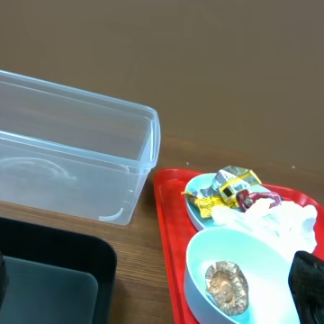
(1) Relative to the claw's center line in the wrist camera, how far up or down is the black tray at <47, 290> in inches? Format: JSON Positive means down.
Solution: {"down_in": 5.6}
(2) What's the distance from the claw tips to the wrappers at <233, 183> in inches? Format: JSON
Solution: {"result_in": 13.4}
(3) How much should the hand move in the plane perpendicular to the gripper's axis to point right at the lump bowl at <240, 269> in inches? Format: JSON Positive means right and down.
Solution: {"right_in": 3.6, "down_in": 5.9}
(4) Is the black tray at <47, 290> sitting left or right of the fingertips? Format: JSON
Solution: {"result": "left"}
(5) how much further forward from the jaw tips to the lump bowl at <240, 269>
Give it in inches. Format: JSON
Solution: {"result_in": 5.6}
